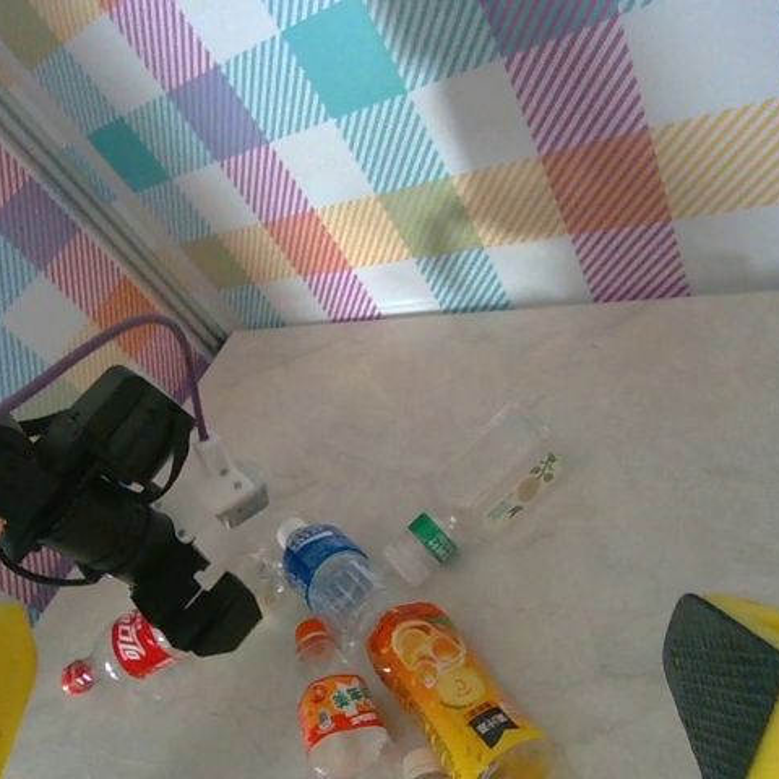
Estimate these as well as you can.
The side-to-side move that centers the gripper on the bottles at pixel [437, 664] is 6 centimeters right.
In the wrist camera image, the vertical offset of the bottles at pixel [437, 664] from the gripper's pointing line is 26 centimeters down.
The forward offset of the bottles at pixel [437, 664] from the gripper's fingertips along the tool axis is 22 centimeters.
